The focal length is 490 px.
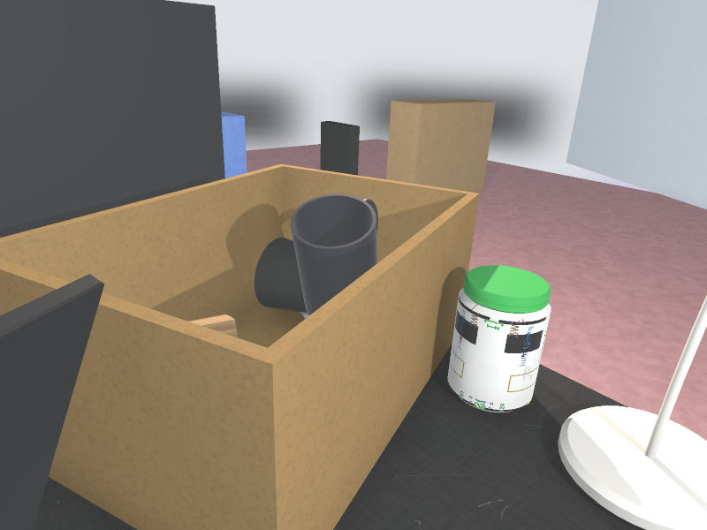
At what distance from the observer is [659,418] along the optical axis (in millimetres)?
376

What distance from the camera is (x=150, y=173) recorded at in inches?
36.19

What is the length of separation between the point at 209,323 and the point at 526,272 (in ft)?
0.955

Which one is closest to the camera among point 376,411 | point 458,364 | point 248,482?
point 248,482

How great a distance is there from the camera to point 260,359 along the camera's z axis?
0.224m

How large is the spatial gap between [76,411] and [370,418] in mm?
196

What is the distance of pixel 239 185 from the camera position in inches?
22.13

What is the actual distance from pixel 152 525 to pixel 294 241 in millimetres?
237

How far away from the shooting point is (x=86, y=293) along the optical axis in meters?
0.201

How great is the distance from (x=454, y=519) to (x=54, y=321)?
0.957 feet

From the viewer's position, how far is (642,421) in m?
0.428

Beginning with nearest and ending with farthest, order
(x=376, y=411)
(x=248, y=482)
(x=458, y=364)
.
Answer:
(x=248, y=482) → (x=376, y=411) → (x=458, y=364)

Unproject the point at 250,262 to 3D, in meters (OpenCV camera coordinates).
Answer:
(-0.127, -0.003, 0.611)

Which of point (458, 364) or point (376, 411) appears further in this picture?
point (458, 364)

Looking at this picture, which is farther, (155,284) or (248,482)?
(155,284)

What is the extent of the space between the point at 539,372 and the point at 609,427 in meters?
0.109

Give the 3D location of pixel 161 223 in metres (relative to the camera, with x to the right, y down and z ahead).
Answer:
(-0.183, -0.040, 0.470)

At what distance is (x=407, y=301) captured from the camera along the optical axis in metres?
0.383

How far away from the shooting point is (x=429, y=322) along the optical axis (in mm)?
459

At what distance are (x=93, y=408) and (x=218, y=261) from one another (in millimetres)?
267

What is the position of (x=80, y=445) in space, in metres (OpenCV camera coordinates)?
(-0.182, 0.121, 0.330)

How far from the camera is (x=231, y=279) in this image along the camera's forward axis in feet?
1.914
